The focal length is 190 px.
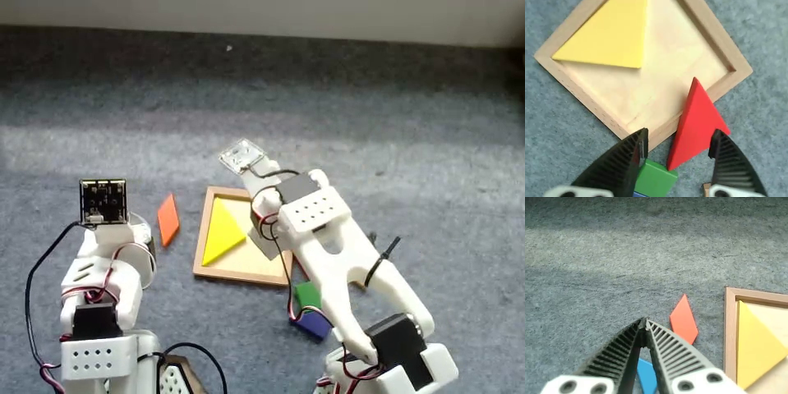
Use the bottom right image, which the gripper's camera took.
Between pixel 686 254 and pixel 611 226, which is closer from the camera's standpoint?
pixel 686 254

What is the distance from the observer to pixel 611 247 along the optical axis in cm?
26.2

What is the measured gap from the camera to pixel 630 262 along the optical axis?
0.248 metres

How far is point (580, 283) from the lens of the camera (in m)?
0.237

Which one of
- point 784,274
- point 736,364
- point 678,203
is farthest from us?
point 678,203

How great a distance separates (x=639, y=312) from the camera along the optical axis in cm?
21.5

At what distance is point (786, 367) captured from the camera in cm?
18.1

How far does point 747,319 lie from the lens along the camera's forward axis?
0.196m

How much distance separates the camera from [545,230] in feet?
0.933

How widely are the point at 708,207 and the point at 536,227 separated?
0.880 ft

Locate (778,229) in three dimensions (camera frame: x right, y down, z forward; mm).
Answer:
(175, -95, 265)

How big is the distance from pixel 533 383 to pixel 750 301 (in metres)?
0.246

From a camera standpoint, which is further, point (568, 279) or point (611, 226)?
point (611, 226)

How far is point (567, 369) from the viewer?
0.625 ft

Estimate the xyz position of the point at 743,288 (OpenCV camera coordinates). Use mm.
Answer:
(105, -8, 224)

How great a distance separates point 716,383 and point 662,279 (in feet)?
0.564

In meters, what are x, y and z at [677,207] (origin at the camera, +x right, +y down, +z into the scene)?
(0.034, -0.139, 0.294)

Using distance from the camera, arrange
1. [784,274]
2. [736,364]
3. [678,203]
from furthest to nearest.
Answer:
1. [678,203]
2. [784,274]
3. [736,364]

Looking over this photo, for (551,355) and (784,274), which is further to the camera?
(784,274)

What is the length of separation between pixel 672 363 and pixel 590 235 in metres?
0.248

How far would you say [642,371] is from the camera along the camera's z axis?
179 millimetres

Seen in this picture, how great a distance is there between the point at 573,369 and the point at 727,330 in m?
0.164

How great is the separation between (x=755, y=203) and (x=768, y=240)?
0.253ft
